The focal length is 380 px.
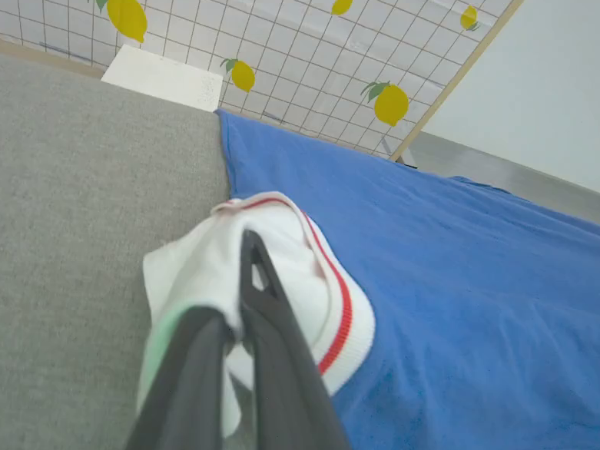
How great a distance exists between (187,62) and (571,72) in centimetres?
98.9

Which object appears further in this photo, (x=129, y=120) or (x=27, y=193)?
(x=129, y=120)

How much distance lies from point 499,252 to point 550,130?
1.10m

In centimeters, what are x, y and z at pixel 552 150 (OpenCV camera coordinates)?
(76.1, -22.9, 128.6)

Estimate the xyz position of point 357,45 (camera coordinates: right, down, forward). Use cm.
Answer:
(11.2, -36.0, 77.4)

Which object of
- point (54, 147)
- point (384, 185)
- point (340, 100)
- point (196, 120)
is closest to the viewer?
point (54, 147)

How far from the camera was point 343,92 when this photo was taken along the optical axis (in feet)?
2.79

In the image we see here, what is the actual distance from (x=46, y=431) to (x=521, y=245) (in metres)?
0.36

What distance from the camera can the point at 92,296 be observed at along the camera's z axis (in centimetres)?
17.1

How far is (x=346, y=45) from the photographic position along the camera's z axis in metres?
0.77

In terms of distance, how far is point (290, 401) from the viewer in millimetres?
62

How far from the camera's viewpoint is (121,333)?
16.6 cm

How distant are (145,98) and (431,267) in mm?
262

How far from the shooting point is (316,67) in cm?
79.9

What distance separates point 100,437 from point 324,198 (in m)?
0.21

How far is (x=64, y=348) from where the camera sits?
0.15m

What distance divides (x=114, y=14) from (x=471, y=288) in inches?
30.14

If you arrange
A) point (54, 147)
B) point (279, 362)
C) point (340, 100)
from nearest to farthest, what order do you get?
point (279, 362) → point (54, 147) → point (340, 100)

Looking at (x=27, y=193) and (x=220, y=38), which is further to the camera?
(x=220, y=38)

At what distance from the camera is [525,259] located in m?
0.34

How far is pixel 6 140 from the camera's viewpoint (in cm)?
20.6

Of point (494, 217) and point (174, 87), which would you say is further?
point (174, 87)

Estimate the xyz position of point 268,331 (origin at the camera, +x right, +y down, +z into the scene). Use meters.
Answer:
(-0.006, 0.020, 0.073)
